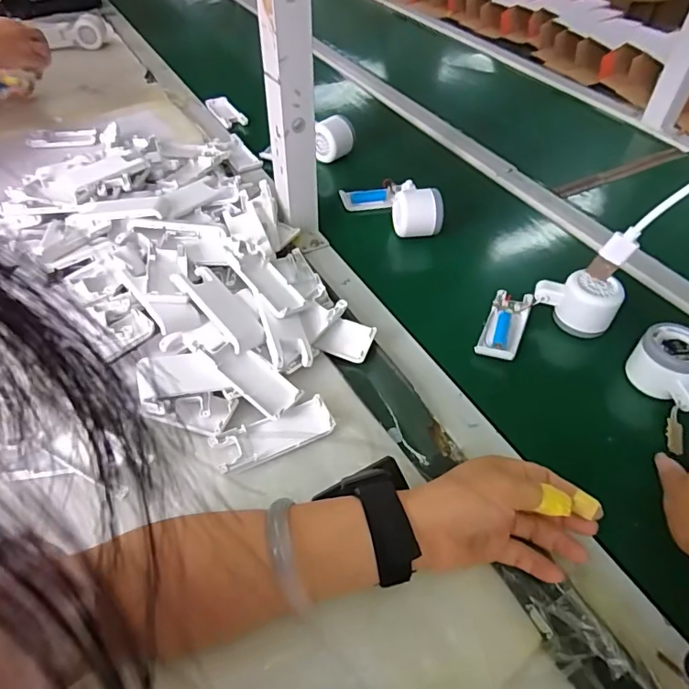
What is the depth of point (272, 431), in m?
0.44
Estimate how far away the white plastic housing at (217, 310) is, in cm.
49.1
